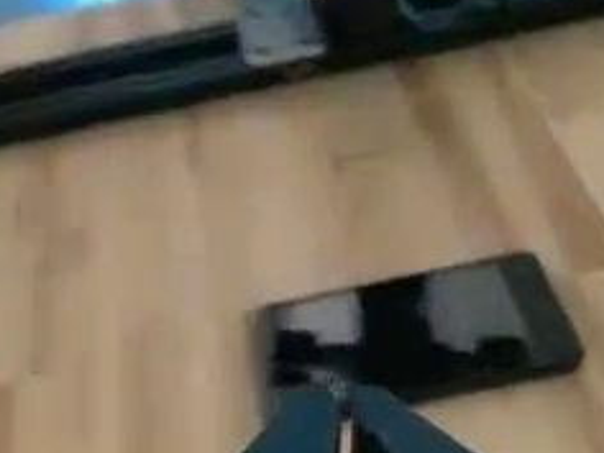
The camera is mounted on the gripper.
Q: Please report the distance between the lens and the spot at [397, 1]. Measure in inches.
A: 22.3 in
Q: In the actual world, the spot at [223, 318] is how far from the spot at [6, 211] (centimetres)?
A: 18.6 cm
